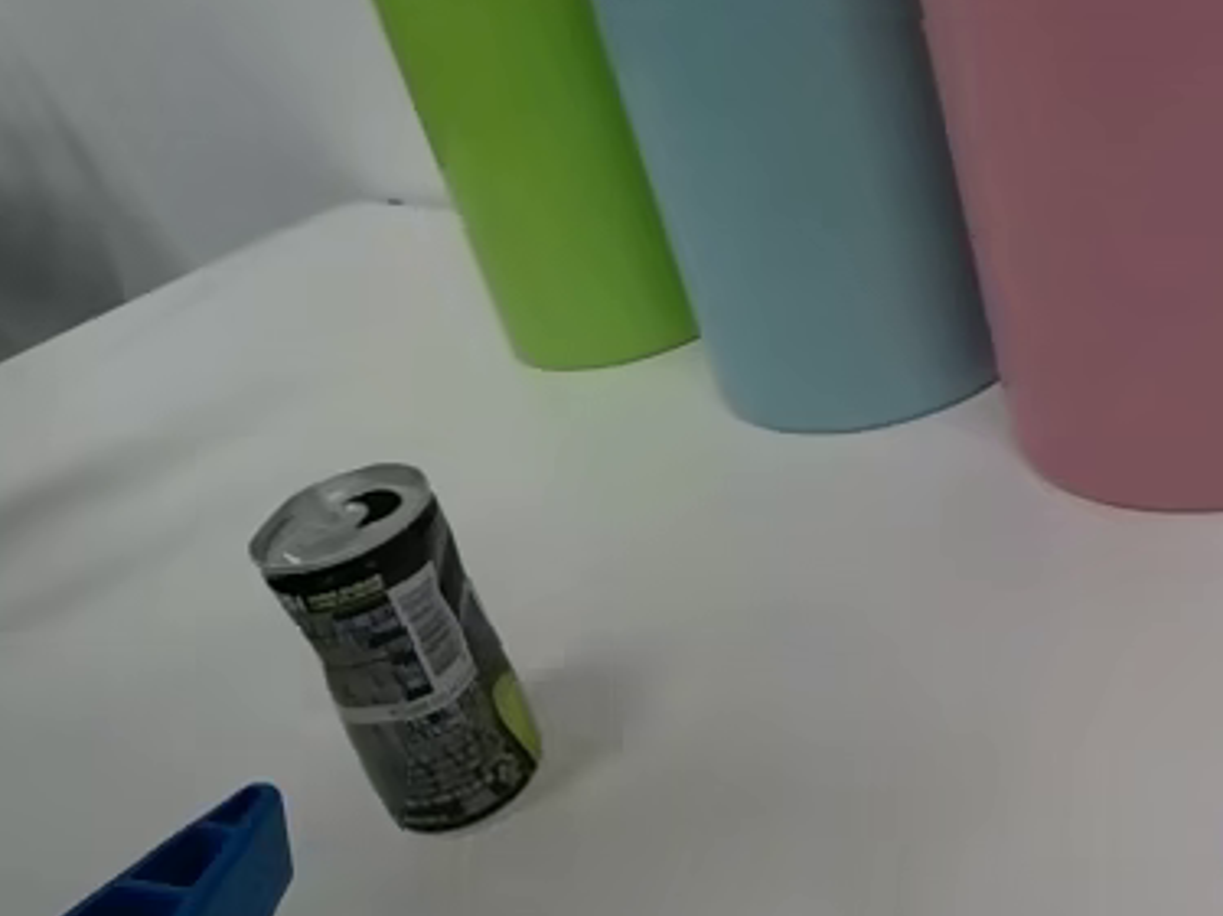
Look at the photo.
Query: depth from camera for the can
Result: The depth is 35.6 centimeters.
Query: how long the can in real life
Result: Probably 11.3 centimeters.
Query: check: width of the can < 10 centimeters?
Result: yes
